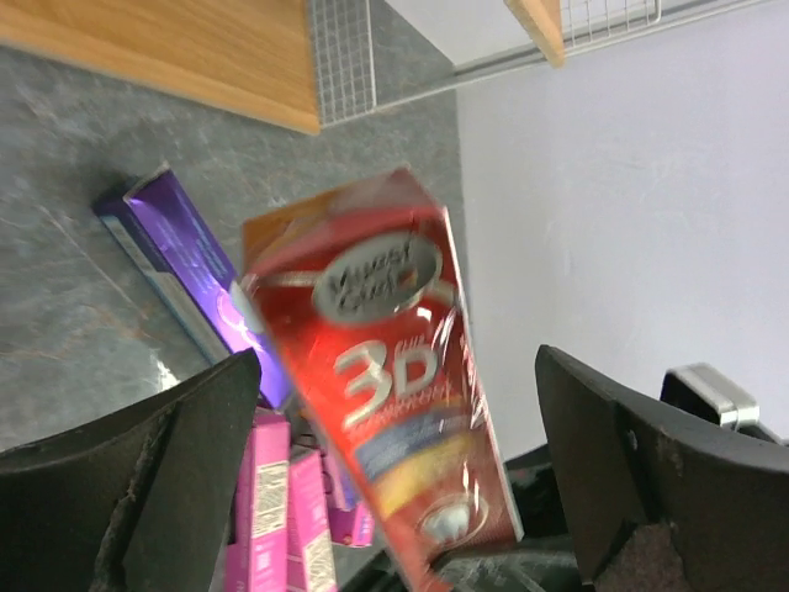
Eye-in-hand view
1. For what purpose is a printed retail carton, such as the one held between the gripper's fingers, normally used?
It is normally used to package and protect a product for sale.
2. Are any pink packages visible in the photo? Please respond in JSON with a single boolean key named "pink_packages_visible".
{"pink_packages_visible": true}
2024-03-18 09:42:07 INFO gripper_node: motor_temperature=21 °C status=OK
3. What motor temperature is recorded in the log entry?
The recorded motor temperature is 21 °C.
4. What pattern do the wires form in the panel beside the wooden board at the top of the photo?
The wires form a grid of small rectangular openings.
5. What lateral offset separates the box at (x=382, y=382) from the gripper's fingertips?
left: 0.004 m
